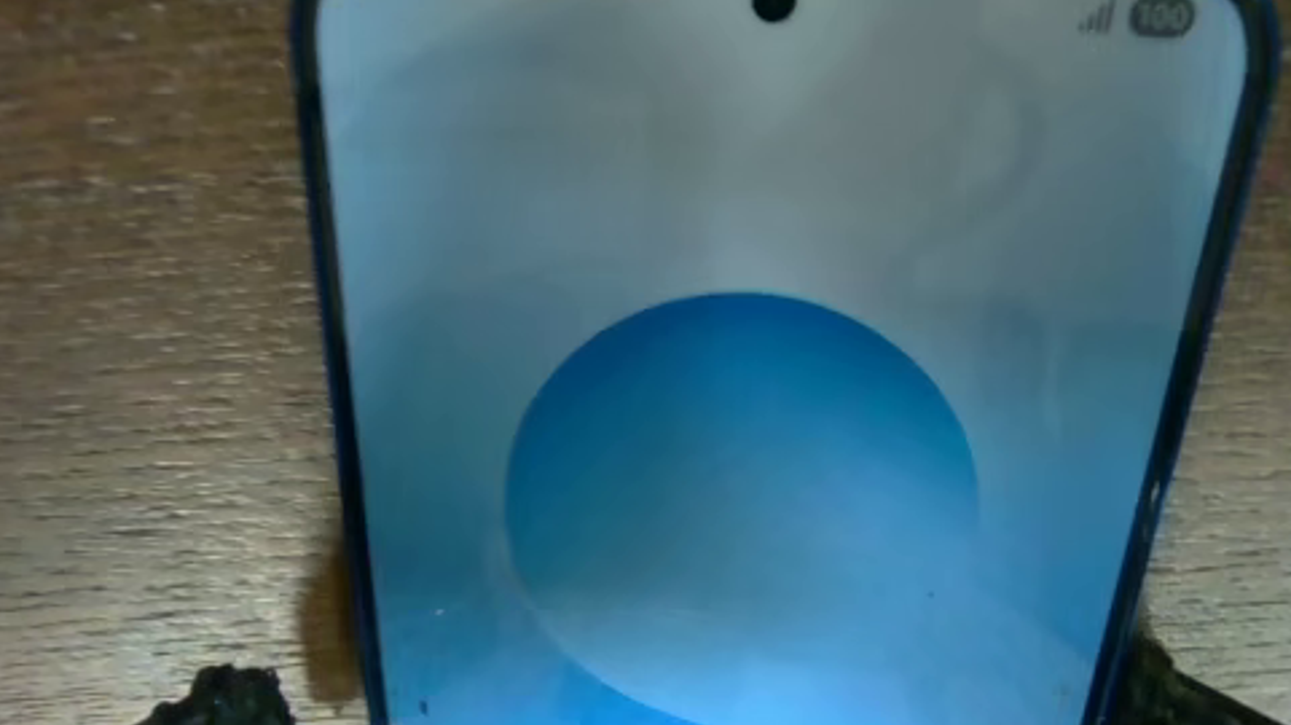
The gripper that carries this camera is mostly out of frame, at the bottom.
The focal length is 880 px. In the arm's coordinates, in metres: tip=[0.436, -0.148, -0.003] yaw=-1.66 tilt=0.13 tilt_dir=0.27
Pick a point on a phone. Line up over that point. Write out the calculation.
Phone: at (777, 191)
Spot straight below the gripper: (701, 715)
Offset right in the picture: about 0.006 m
Offset up in the picture: about 0.057 m
Picture right, in the arm's axes = (cos(yaw), sin(yaw)) = (cos(-1.66), sin(-1.66)) = (-0.089, -0.996)
Picture up, in the arm's axes = (-sin(yaw), cos(yaw)) = (0.996, -0.089)
Move = offset right * picture right + offset up * picture up = 0.006 * (-0.089, -0.996) + 0.057 * (0.996, -0.089) = (0.056, -0.011) m
Target = tip + move = (0.436, -0.148) + (0.056, -0.011) = (0.492, -0.159) m
Distance to move = sqrt(0.056^2 + (-0.011)^2) = 0.057 m
Lined up to begin with (within 0.02 m)? 0.057 >= 0.02, so no
